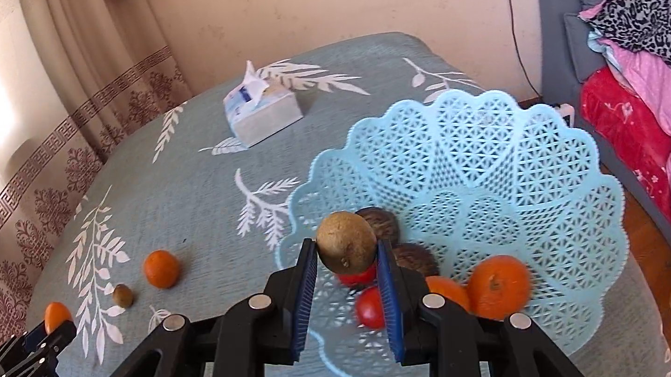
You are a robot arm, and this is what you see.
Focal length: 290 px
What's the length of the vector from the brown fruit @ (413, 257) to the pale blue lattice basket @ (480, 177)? 94 millimetres.
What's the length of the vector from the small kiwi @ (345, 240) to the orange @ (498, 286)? 86 millimetres.
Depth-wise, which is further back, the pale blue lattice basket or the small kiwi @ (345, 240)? The pale blue lattice basket.
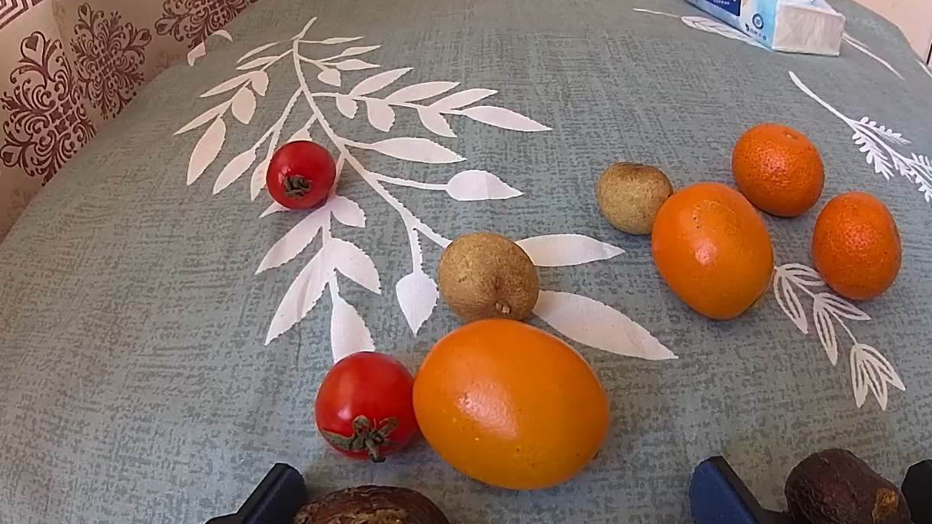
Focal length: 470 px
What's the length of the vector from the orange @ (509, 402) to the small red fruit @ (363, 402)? 34 millimetres.
